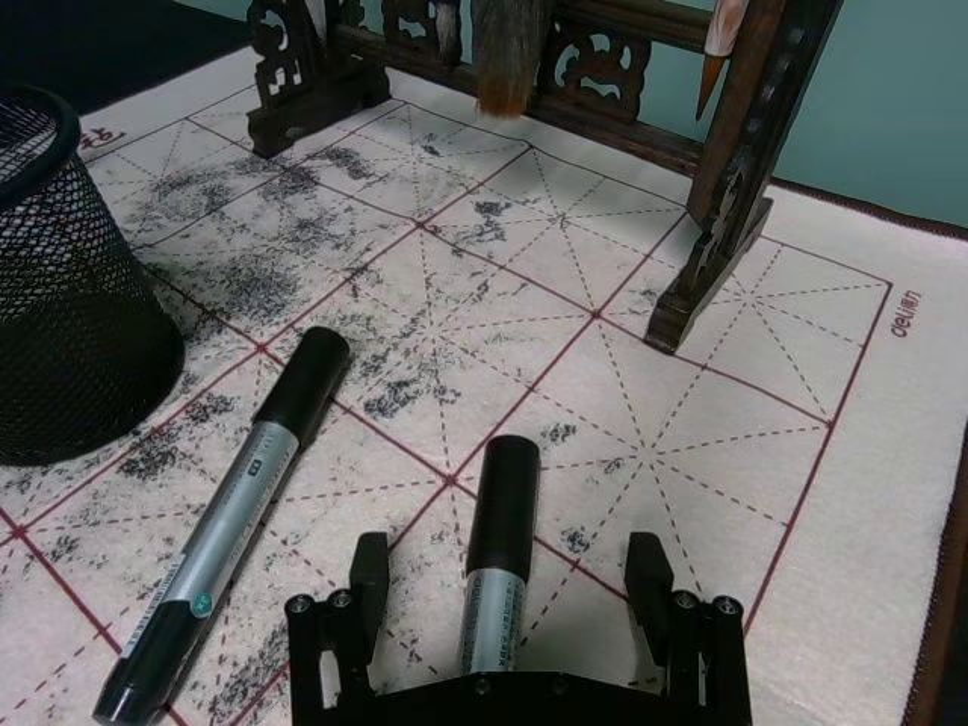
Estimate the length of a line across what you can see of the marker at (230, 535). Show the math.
True span ≈ 1.5 cm
Edges: (201, 519), (247, 544)
Apparent span = sqrt((247 - 201)^2 + (544 - 519)^2) = 52 px
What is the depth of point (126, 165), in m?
0.331
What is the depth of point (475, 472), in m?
0.203
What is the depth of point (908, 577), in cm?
17.8
